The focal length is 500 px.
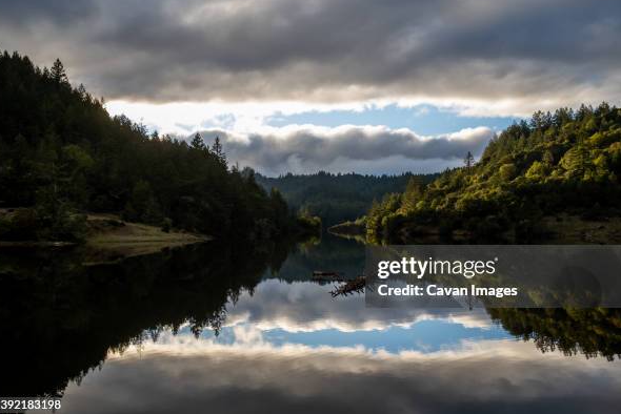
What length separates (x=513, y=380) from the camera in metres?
23.5

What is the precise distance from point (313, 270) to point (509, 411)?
5991 centimetres

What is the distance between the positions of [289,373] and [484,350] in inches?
478

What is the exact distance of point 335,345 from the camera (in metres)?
30.2

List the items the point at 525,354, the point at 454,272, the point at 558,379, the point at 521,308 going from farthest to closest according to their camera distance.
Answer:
the point at 454,272
the point at 521,308
the point at 525,354
the point at 558,379

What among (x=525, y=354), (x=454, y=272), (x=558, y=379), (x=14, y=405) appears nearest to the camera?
(x=14, y=405)

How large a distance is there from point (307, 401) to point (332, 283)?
43266 millimetres

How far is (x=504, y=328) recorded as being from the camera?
115 ft

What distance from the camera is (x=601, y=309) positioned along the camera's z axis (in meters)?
41.9

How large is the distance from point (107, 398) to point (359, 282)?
3829cm

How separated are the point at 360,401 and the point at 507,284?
42.6 meters

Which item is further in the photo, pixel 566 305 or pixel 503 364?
pixel 566 305

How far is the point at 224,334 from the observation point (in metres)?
32.3

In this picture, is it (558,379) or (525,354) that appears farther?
(525,354)

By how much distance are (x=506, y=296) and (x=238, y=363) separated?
32.7m

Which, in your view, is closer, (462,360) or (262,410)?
(262,410)

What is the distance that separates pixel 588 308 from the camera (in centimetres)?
4209

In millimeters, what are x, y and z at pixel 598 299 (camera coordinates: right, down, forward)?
(26817, 8699, 46770)

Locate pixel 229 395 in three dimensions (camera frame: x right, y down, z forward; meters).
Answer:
(-3.34, 7.84, 20.71)

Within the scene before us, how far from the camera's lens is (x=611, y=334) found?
3307 centimetres

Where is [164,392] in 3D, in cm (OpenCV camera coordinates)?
(-612, 781, 2098)

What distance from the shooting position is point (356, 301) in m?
48.3

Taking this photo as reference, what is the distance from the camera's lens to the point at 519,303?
4525 centimetres
